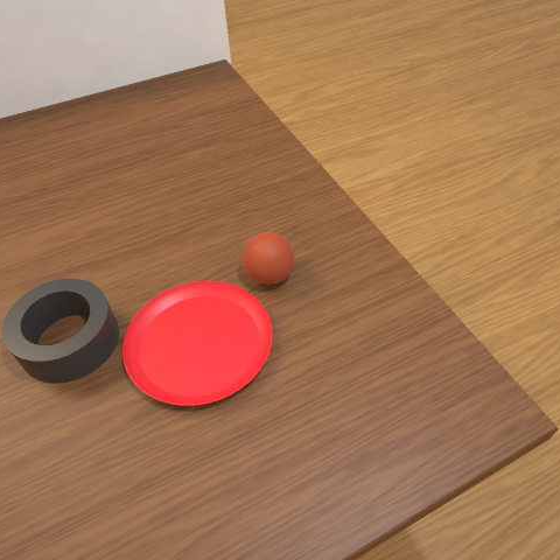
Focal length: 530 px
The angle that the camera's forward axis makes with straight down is 40°.
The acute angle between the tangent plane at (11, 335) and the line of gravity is 90°.
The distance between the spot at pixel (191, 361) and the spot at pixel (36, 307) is 0.19m.
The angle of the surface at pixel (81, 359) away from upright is 0°.
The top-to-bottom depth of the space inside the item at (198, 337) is 0.01m.
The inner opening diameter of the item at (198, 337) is 0.17m.
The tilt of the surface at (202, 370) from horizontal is 0°.
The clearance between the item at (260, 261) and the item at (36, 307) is 0.17m.
